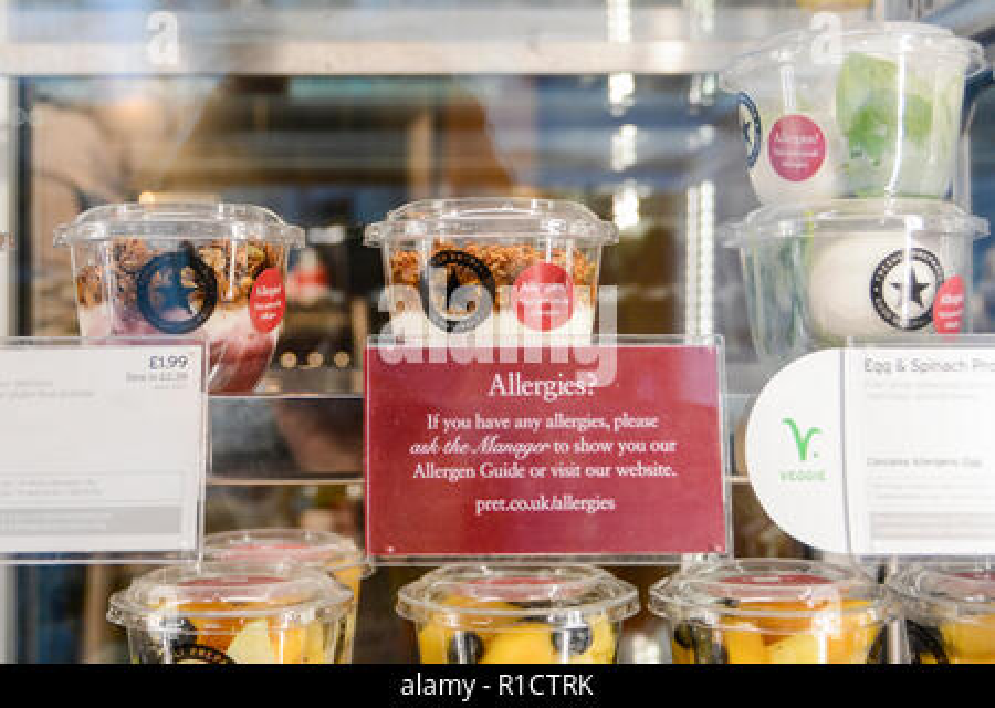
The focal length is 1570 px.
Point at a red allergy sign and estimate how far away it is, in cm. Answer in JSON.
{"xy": [547, 452], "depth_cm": 57.1}
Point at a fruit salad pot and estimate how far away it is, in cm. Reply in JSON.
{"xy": [233, 613], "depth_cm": 60.9}
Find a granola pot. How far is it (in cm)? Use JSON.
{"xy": [491, 268], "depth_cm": 64.8}
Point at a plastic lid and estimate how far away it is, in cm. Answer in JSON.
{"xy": [854, 43], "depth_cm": 66.9}
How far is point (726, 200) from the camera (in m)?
0.831
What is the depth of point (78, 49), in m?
0.833
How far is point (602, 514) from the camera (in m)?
0.569
